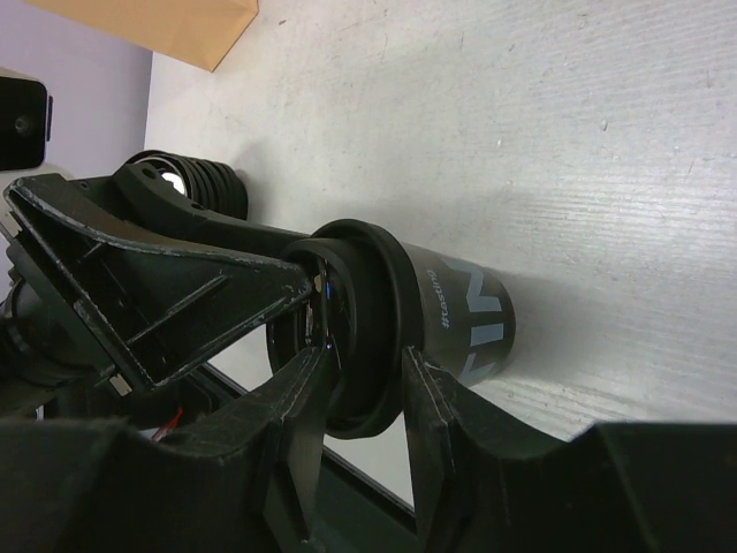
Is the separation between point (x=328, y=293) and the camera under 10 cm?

no

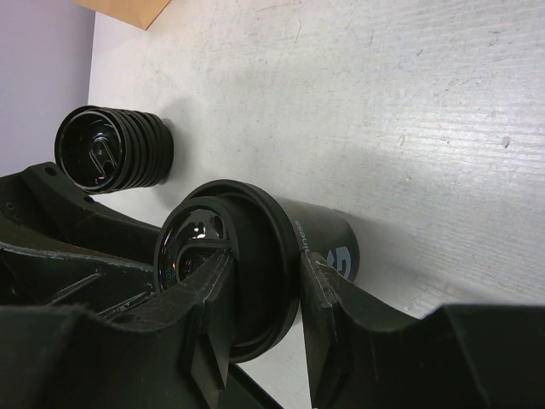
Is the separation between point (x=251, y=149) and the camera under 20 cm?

no

